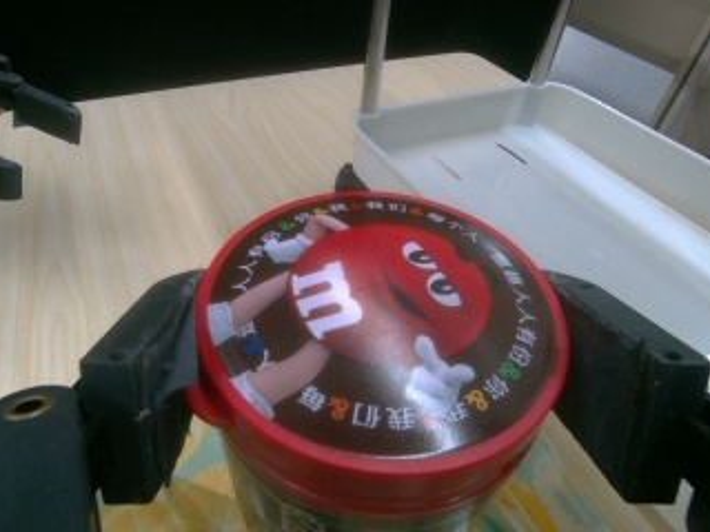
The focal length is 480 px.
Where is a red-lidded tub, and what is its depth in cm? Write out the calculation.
Location: (382, 338)
Endpoints: (200, 361), (566, 361)
Size in pixels = 566 − 200 = 366 px
Physical size ≈ 5.8 cm
Depth = focal length × physical size / size in pixels = 480 × 5.8 / 366 = 7.6 cm
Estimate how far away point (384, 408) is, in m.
0.069
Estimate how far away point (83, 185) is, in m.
0.389
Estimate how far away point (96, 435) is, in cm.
6.3
